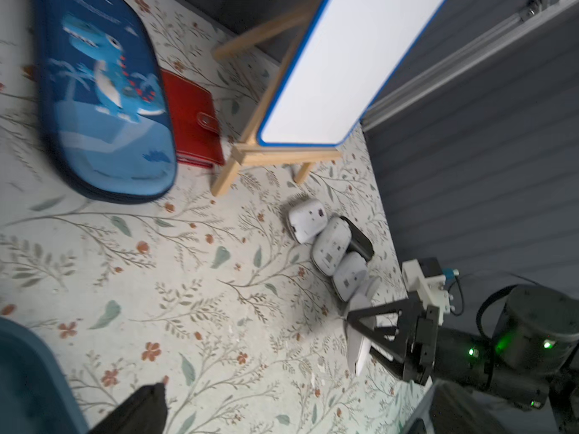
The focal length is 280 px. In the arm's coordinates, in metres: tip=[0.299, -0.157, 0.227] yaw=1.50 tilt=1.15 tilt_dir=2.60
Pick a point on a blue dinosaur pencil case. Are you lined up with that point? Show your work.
Blue dinosaur pencil case: pixel (105, 123)
Where the gripper would land if lowered straight down: (106, 398)
Error right in the image ≈ -0.067 m
Error up in the image ≈ 0.203 m
Image right, in the arm's axes = (cos(yaw), sin(yaw)) = (cos(1.50), sin(1.50)) = (0.071, 0.997)
Image up, in the arm's axes = (-sin(yaw), cos(yaw)) = (-0.997, 0.071)
Move = error right × image right + error up × image up = -0.067 × (0.071, 0.997) + 0.203 × (-0.997, 0.071) = (-0.207, -0.052) m
Goal = tip + move = (0.299, -0.157) + (-0.207, -0.052) = (0.092, -0.209) m
Length of the move = √((-0.207)² + (-0.052)²) = 0.213 m
Lined up (within 0.02 m)? 0.213 ≥ 0.02, so no
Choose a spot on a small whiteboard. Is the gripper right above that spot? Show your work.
Small whiteboard: pixel (369, 21)
Where the gripper would land if lowered straight down: (106, 398)
Error right in the image ≈ 0.094 m
Error up in the image ≈ 0.320 m
Image right, in the arm's axes = (cos(yaw), sin(yaw)) = (cos(1.50), sin(1.50)) = (0.071, 0.997)
Image up, in the arm's axes = (-sin(yaw), cos(yaw)) = (-0.997, 0.071)
Move = error right × image right + error up × image up = 0.094 × (0.071, 0.997) + 0.320 × (-0.997, 0.071) = (-0.312, 0.116) m
Goal = tip + move = (0.299, -0.157) + (-0.312, 0.116) = (-0.013, -0.041) m
Length of the move = √((-0.312)² + 0.116²) = 0.333 m
Lined up (within 0.02 m)? 0.333 ≥ 0.02, so no
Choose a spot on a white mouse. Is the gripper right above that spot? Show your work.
White mouse: pixel (333, 240)
Where the gripper would land if lowered straight down: (106, 398)
Error right in the image ≈ 0.285 m
Error up in the image ≈ 0.226 m
Image right, in the arm's axes = (cos(yaw), sin(yaw)) = (cos(1.50), sin(1.50)) = (0.071, 0.997)
Image up, in the arm's axes = (-sin(yaw), cos(yaw)) = (-0.997, 0.071)
Move = error right × image right + error up × image up = 0.285 × (0.071, 0.997) + 0.226 × (-0.997, 0.071) = (-0.205, 0.300) m
Goal = tip + move = (0.299, -0.157) + (-0.205, 0.300) = (0.094, 0.143) m
Length of the move = √((-0.205)² + 0.300²) = 0.363 m
Lined up (within 0.02 m)? 0.363 ≥ 0.02, so no
